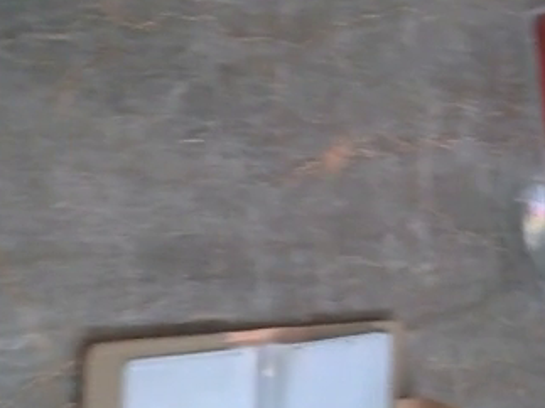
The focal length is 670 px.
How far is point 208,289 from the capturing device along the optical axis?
0.252m

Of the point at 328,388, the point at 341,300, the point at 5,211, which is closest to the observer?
the point at 5,211

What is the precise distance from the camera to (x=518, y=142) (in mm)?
385

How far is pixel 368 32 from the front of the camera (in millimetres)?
307

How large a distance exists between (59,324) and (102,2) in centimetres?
10.9

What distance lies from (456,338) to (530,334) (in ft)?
0.240

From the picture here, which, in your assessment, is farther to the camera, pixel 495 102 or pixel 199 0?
pixel 495 102

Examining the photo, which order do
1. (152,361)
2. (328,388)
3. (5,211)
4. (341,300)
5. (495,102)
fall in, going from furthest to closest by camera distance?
(495,102)
(341,300)
(328,388)
(152,361)
(5,211)

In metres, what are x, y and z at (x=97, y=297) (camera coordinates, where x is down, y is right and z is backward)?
(0.032, -0.060, -0.223)

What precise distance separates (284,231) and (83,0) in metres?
0.118

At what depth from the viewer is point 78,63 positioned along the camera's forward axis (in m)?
0.219

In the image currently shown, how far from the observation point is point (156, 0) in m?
0.238

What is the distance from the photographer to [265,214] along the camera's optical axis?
269 mm

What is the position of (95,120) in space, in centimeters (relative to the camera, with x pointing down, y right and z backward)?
(-2.8, -6.0, -22.3)

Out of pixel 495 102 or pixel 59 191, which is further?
pixel 495 102

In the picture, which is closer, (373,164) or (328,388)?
(328,388)

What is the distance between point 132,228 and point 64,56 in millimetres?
62

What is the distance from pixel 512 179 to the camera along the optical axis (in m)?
0.381

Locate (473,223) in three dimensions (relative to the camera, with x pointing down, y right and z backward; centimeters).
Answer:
(1.1, 10.7, -36.0)

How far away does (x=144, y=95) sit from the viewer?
235 mm

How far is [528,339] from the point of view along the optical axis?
397 mm

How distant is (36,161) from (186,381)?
0.308 feet

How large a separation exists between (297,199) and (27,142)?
115 millimetres
